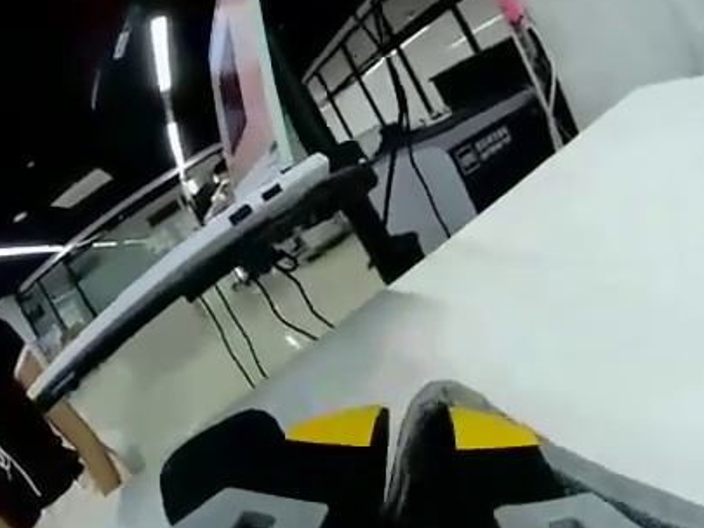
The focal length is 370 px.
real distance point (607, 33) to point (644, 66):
0.29 m.
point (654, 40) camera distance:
1.20 m.
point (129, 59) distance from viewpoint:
2.54 m.
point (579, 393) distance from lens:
0.13 m.
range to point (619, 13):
1.26 m.
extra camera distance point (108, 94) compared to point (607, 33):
1.41 m.
